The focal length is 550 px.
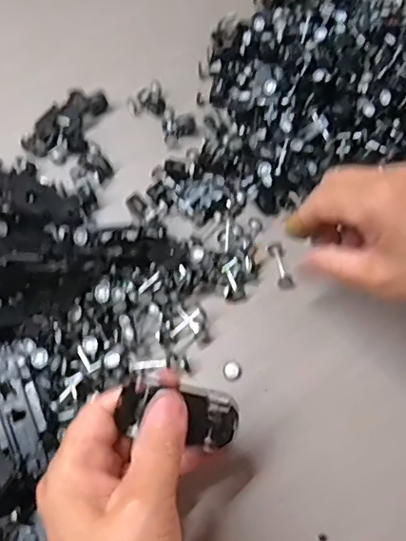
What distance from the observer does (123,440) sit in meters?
0.281

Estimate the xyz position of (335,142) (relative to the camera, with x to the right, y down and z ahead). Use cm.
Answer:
(10.1, -9.7, 41.1)

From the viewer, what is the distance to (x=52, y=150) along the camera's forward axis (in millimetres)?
424

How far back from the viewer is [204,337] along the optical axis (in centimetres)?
35.7

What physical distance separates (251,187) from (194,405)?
0.179 meters

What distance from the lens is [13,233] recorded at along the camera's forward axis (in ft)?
1.242

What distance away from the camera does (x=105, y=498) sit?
245 millimetres

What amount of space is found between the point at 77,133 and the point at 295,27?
20.5cm

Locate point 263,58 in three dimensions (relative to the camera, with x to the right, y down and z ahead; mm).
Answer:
(52, -178, 458)

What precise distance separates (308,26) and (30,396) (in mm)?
361

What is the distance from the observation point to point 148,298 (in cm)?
35.8

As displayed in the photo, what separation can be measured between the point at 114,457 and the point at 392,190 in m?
0.195

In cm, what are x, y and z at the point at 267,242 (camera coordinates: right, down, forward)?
(4.7, -2.0, 39.3)

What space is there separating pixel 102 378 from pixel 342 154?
240 millimetres

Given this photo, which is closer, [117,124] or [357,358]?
[357,358]

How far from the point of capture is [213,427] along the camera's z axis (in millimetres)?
291

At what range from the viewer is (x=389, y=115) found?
1.404 feet

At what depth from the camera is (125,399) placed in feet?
0.912

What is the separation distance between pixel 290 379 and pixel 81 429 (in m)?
0.141
